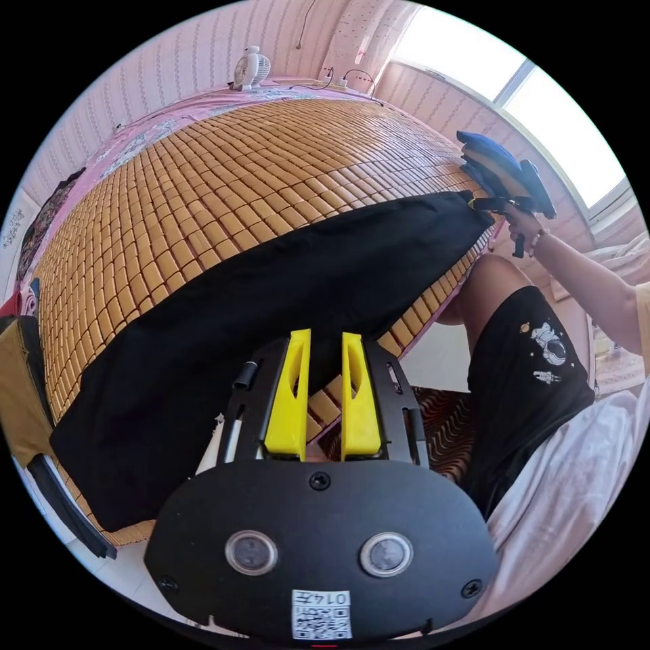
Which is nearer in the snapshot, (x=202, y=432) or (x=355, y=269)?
(x=202, y=432)

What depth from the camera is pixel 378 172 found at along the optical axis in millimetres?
298

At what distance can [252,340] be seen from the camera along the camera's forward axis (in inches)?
6.86

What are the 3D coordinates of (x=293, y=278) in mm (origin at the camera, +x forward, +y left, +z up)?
(190, 35, 55)

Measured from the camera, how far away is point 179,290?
0.542 ft

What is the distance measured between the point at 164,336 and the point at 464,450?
0.434 meters

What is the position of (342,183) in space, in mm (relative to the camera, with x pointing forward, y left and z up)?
(269, -25, 253)

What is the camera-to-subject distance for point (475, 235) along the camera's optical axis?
0.299 meters

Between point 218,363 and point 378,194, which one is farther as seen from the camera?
point 378,194

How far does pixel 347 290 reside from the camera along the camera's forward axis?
0.666ft

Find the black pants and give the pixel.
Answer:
(271,284)

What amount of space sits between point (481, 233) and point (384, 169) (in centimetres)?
25.7

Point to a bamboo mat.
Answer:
(203, 176)

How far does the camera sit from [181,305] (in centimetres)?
16.2

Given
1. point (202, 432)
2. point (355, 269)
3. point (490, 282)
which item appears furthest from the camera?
point (490, 282)

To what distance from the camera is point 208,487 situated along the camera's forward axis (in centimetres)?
3.9

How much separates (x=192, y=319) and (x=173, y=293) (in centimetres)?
4.3

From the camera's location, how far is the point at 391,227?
0.777 ft

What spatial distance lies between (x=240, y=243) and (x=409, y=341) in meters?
0.246
